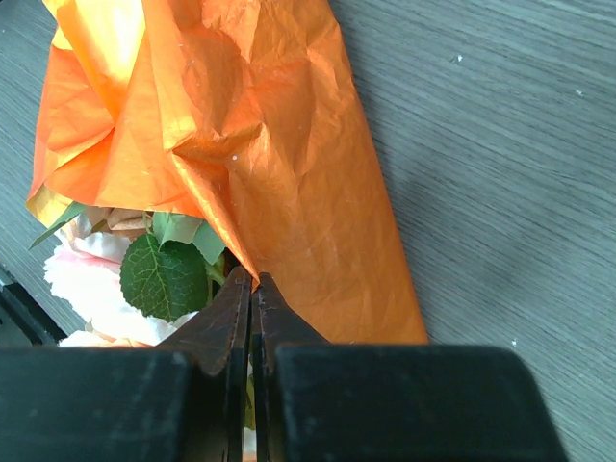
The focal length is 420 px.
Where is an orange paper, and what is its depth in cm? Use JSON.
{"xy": [204, 124], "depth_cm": 14.2}
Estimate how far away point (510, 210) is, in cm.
17.0
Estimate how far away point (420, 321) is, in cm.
19.0
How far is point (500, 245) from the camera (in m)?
0.174
